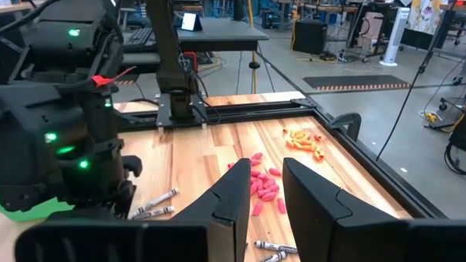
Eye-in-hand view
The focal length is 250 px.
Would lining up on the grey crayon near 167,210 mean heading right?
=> No
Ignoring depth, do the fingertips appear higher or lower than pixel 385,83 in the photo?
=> Lower
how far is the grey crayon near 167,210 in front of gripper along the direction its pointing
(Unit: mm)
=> 235 millimeters
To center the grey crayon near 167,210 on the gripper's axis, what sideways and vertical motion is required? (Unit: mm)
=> Left by 135 millimeters, down by 219 millimeters
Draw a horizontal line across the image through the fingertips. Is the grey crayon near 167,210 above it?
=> No
